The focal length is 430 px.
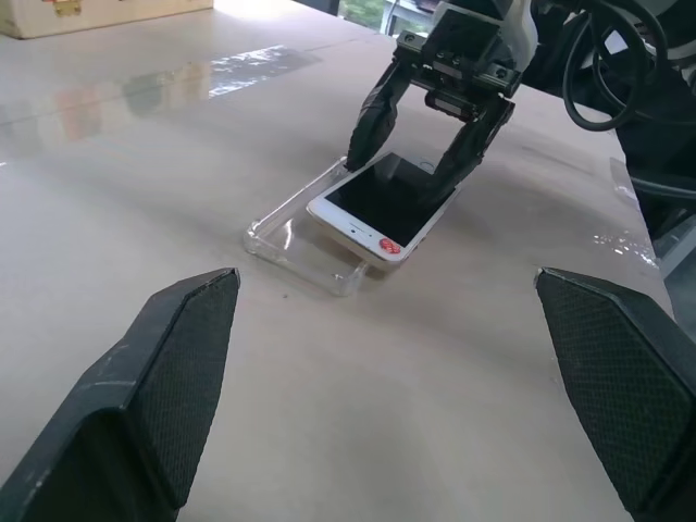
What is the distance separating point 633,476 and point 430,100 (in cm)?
24.6

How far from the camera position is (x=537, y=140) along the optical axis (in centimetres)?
42.2

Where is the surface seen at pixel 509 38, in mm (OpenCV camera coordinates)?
(92, -127, 241)

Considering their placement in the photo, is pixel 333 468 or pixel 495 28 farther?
pixel 495 28

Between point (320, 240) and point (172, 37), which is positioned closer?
point (320, 240)

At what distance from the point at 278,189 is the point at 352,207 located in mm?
44

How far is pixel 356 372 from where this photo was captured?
0.500 ft

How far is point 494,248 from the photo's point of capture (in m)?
0.245

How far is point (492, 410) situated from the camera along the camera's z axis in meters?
0.152

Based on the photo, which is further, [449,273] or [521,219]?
[521,219]

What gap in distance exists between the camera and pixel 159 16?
436mm

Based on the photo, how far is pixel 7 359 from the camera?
12.2 centimetres

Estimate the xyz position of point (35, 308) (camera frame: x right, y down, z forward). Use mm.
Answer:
(-102, 15, 138)

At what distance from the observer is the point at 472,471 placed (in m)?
0.132

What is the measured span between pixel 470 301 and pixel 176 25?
0.414m

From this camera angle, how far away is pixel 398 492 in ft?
0.400

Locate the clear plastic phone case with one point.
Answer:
(293,235)

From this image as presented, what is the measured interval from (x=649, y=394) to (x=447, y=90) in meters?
0.232
